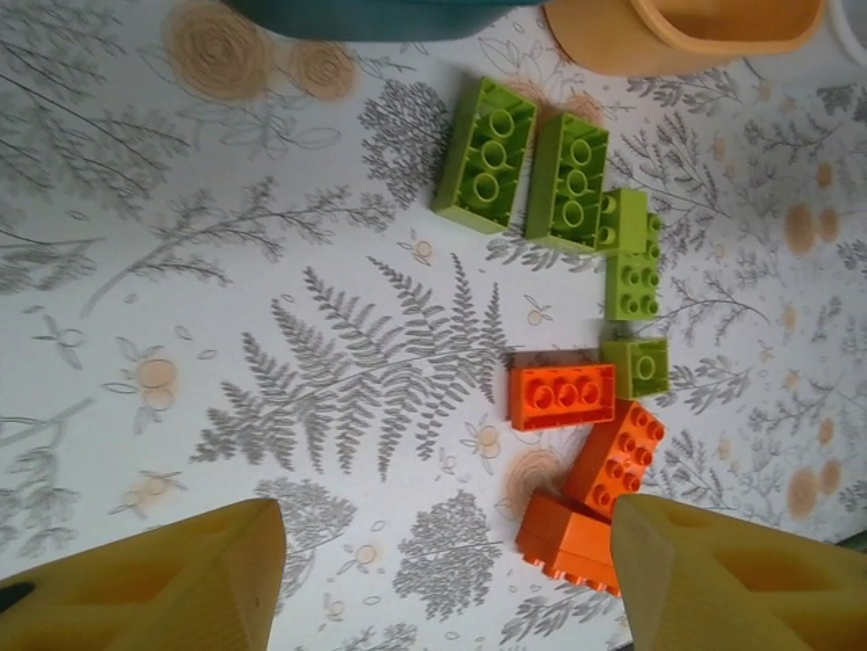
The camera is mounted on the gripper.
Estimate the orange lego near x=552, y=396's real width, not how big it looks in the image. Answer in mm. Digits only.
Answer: 30
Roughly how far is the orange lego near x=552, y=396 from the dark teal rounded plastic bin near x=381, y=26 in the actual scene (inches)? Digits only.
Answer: 7.4
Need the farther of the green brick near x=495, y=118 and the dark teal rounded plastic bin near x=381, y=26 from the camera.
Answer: green brick
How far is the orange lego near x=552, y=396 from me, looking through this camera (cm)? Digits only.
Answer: 27.4
